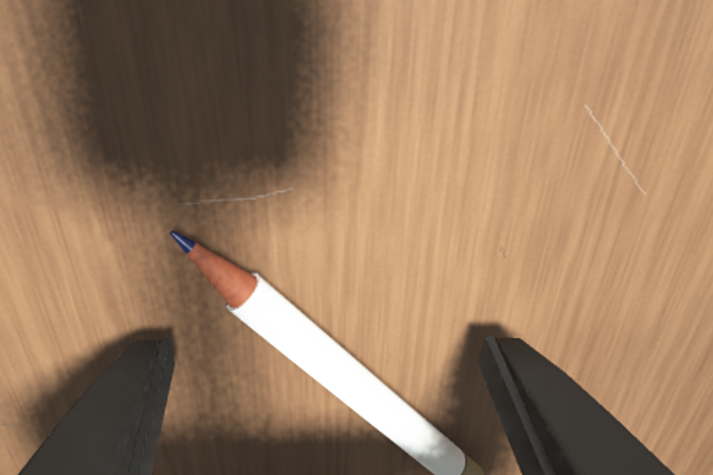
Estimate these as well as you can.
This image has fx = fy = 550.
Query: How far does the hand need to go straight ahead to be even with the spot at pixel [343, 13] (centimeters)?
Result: 0.9 cm.
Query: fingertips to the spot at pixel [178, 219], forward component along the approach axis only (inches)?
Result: 0.3 in.
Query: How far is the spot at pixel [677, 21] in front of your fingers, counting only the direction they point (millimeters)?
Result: 10 mm.
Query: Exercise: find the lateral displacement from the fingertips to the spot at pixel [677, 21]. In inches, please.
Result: Right: 2.3 in.
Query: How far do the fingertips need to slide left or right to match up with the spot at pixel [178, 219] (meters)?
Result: Left: 0.031 m.
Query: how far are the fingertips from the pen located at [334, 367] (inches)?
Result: 0.2 in.
